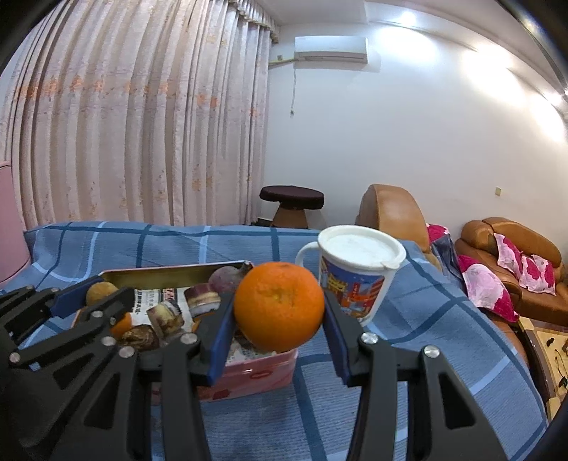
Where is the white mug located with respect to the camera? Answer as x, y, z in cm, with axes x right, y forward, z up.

[7.5, 18.7, -1.9]

